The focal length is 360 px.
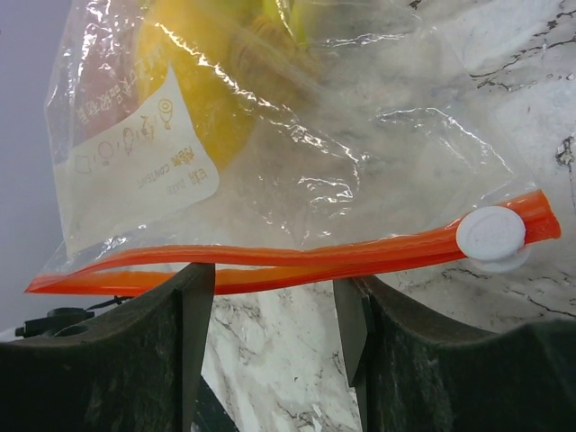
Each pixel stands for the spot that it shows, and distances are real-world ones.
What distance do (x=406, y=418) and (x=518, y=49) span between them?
0.13 metres

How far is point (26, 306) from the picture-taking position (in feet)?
2.23

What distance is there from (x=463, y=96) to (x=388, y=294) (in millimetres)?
94

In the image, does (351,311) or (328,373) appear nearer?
(351,311)

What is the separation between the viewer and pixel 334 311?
0.20 m

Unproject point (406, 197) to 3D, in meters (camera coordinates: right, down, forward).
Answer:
(0.054, -0.009, 0.165)

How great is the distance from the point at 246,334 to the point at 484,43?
0.25 m

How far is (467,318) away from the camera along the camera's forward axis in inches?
5.59

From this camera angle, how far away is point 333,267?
4.79 inches

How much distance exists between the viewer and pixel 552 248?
0.388ft

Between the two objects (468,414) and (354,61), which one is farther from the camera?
(354,61)

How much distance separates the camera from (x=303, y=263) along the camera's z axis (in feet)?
0.41

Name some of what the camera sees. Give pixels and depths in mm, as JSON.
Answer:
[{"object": "zip-top bag", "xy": [360, 153], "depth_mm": 187}]

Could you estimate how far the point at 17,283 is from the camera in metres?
0.66

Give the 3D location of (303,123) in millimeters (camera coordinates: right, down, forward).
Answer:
(8, -57, 214)

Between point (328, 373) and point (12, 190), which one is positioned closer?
point (328, 373)

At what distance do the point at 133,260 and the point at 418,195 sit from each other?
13.1cm

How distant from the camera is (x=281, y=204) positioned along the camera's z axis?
0.24 metres
